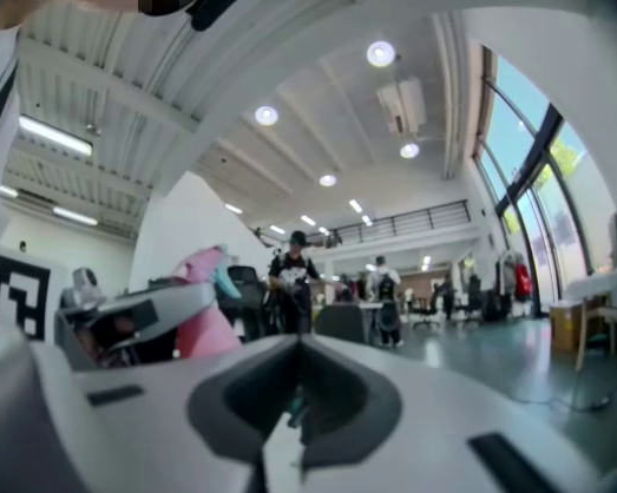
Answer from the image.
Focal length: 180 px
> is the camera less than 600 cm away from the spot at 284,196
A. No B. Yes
A
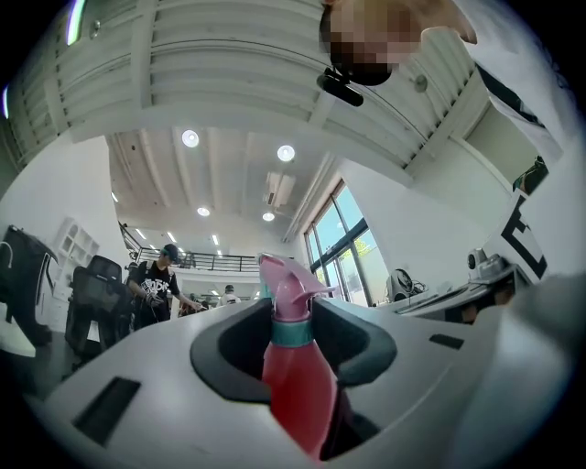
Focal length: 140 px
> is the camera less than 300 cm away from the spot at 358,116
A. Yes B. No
A
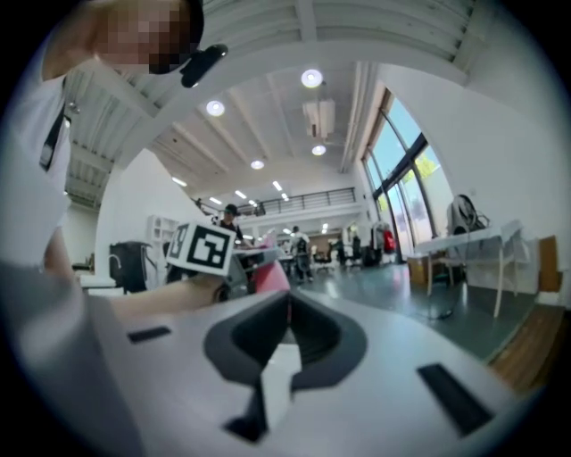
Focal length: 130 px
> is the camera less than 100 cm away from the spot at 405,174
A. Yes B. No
B
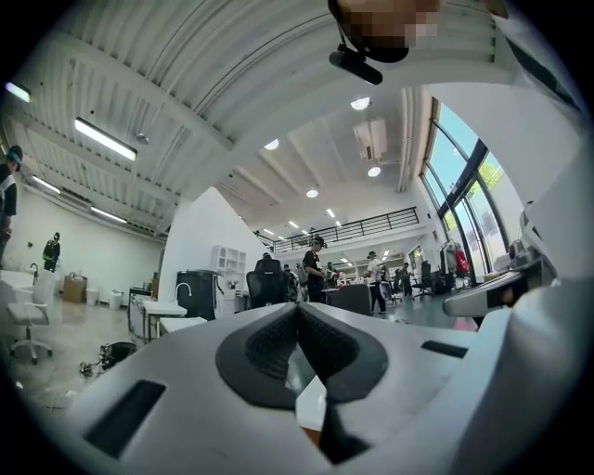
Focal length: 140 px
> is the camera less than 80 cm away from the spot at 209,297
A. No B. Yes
A
